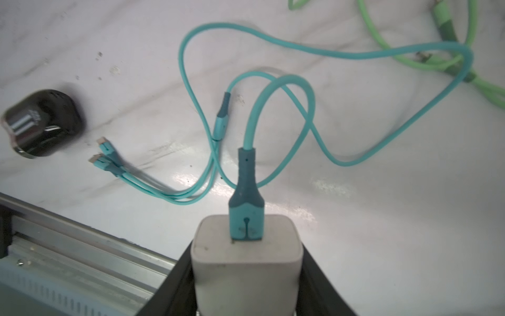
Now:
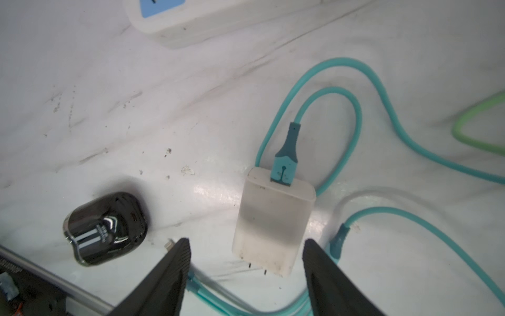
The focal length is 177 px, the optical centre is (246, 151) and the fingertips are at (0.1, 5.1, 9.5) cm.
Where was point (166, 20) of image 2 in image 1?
out of view
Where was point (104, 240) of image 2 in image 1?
[37, 124]
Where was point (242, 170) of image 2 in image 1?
[159, 64]
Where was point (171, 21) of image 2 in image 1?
out of view
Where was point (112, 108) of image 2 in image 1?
[51, 20]
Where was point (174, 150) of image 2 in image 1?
[103, 54]
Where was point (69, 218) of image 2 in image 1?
[6, 113]
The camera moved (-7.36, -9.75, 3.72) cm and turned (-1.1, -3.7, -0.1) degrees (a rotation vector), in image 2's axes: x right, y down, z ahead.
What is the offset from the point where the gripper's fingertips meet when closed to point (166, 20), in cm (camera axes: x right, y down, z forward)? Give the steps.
Match in image 1: out of view, so can't triangulate
Depth ≈ 11.4 cm
Right of the camera ≈ -5.2 cm
Down from the camera ≈ -7.9 cm
Offset = (right, down, depth) − fingertips = (-5.2, -7.9, 11.4) − (0.1, 5.1, 9.5) = (-5.3, -13.0, 1.9) cm
Is that point where the fingertips would close? no
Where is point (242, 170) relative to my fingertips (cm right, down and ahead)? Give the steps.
Match in image 1: (159, 64)
Lens distortion: small, but non-square pixels can throw off triangulation
Depth ≈ 14.2 cm
Right of the camera = (x − centre x) × depth ÷ focal length = (242 − 246) × 14.2 ÷ 177 = -0.3 cm
Down from the camera = (y − centre y) × depth ÷ focal length = (170 − 151) × 14.2 ÷ 177 = 1.5 cm
Offset = (right, down, depth) − fingertips = (-0.3, 1.5, 14.2) − (0.1, 5.1, 9.5) = (-0.4, -3.6, 4.7) cm
Is that point where the fingertips would close? no
